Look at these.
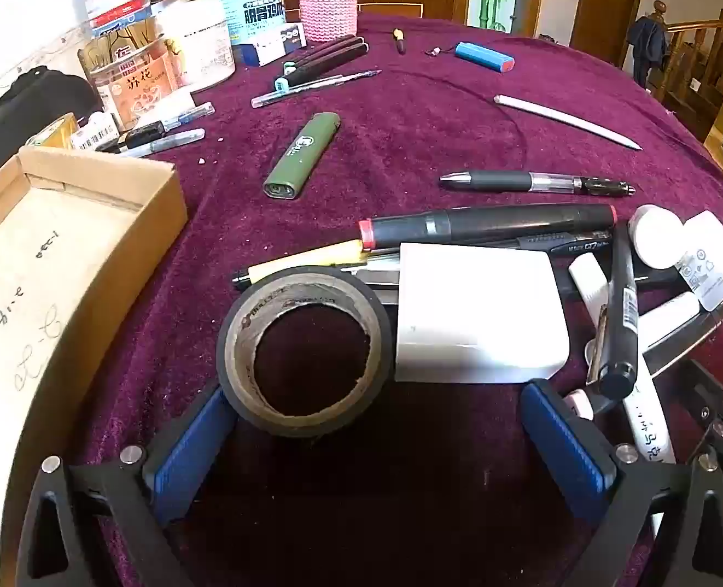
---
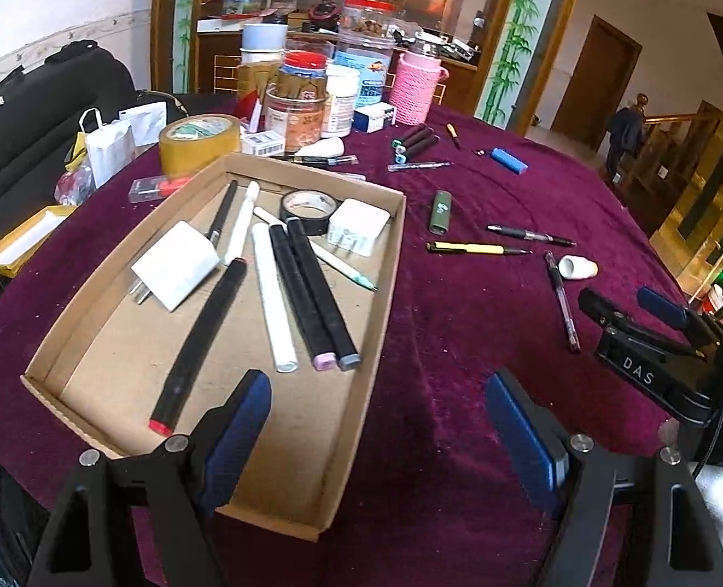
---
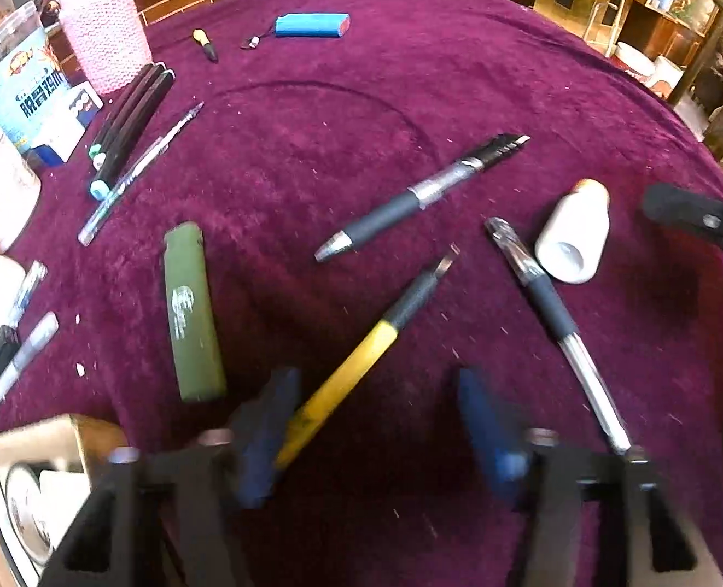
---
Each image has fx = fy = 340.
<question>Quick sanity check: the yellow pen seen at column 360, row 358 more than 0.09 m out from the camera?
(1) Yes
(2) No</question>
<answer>1</answer>
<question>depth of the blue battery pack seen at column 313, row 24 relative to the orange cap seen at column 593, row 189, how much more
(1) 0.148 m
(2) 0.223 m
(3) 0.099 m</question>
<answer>3</answer>
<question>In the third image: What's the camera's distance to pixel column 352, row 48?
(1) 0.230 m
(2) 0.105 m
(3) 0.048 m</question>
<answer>1</answer>
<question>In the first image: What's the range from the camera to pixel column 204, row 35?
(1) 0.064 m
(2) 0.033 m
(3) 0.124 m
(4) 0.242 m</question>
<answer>4</answer>
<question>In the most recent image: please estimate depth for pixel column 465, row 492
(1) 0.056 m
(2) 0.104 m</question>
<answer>2</answer>
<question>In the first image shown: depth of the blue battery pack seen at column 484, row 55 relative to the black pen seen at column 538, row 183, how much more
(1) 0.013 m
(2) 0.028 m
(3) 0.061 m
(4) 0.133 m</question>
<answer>4</answer>
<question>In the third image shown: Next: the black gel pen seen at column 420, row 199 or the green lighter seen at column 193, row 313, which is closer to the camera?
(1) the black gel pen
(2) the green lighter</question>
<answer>2</answer>
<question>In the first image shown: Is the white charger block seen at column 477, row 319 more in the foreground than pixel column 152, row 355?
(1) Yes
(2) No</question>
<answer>1</answer>
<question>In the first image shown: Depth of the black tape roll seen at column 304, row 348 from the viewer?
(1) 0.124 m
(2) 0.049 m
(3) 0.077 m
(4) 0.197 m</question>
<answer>1</answer>
